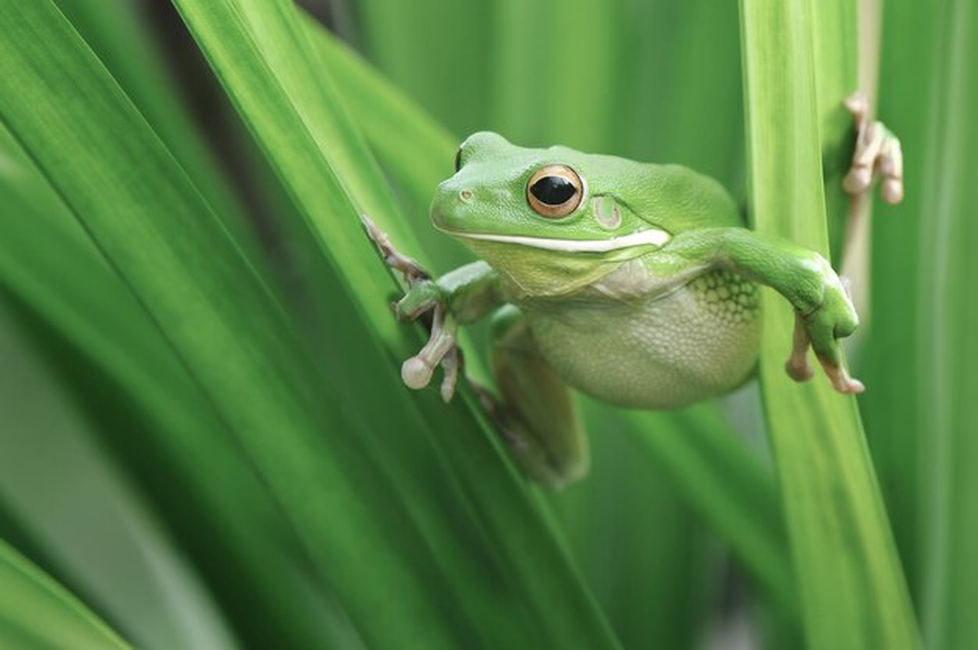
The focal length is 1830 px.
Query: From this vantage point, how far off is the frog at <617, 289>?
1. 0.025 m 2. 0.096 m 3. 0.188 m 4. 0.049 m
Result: 3. 0.188 m
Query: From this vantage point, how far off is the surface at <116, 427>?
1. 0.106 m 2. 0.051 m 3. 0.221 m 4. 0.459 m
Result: 3. 0.221 m
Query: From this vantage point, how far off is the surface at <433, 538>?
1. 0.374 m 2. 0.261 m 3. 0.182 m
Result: 3. 0.182 m
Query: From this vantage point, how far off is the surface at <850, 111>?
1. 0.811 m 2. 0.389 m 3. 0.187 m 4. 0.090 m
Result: 3. 0.187 m
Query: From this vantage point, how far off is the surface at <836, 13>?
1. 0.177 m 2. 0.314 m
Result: 1. 0.177 m
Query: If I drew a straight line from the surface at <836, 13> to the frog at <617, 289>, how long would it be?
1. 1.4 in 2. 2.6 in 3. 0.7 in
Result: 1. 1.4 in
